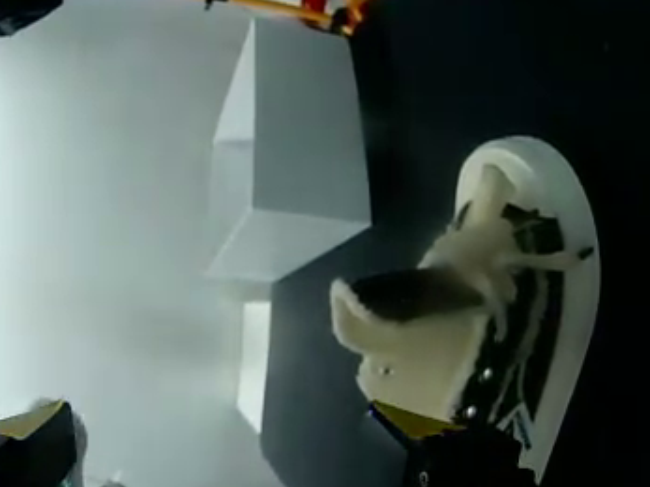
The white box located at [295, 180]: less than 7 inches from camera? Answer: no
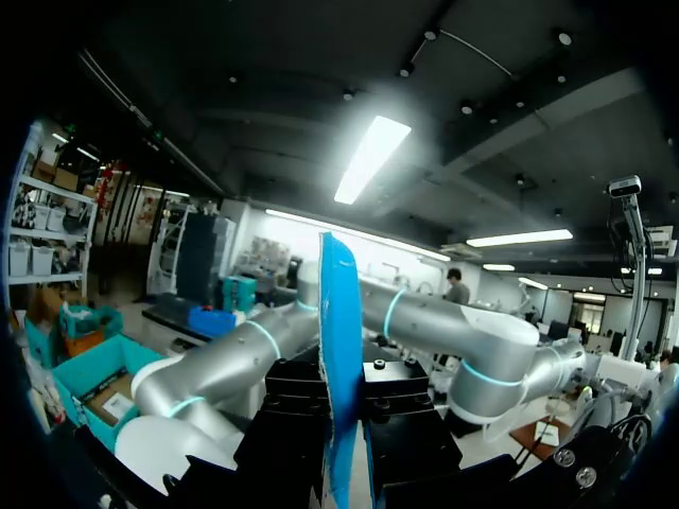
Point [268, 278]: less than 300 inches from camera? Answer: yes
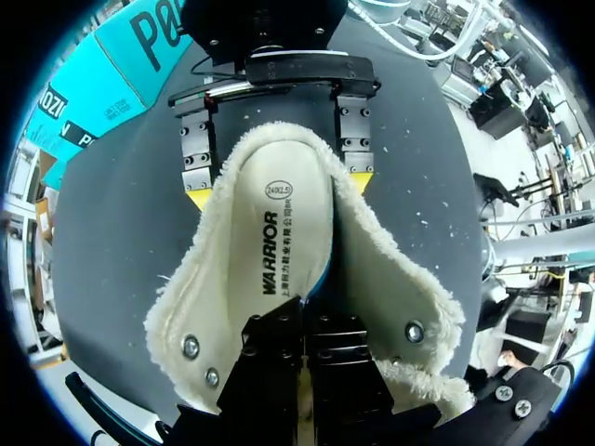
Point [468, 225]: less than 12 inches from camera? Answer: yes
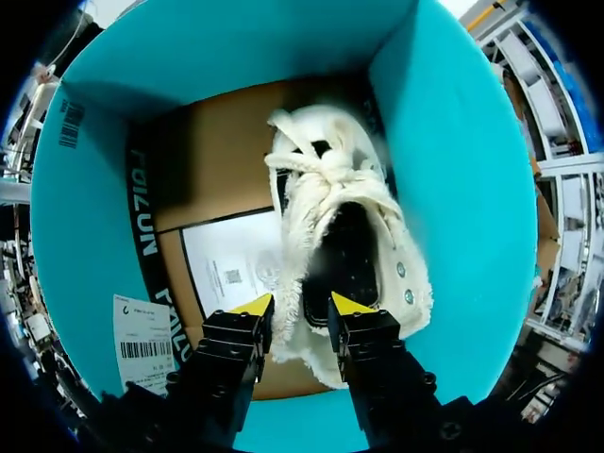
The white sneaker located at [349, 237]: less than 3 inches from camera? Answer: no
